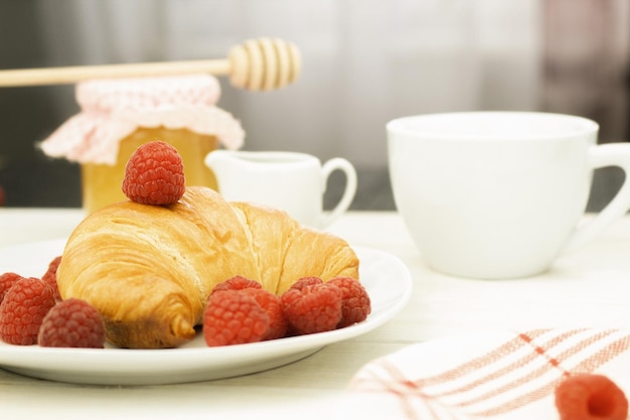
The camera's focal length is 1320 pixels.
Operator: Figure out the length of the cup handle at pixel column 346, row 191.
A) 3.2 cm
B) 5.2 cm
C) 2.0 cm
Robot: A
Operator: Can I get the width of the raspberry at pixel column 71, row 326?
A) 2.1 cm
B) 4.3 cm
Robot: A
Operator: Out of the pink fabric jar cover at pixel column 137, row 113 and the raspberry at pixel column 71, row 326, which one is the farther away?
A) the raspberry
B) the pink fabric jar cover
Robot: B
